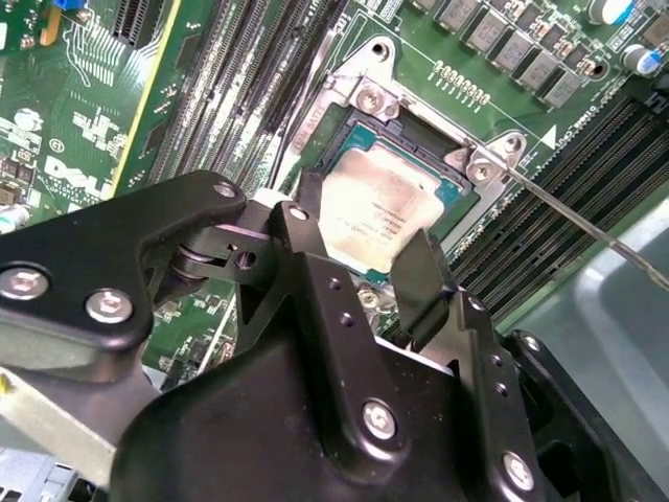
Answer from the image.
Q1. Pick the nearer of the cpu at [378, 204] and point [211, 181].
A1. point [211, 181]

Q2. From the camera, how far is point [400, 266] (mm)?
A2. about 157 mm

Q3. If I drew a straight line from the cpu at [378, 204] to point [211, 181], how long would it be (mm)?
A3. about 65 mm

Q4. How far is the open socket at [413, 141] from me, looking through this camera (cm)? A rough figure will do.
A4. about 14 cm

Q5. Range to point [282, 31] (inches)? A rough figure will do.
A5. about 5 in

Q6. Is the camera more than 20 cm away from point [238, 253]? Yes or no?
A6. no

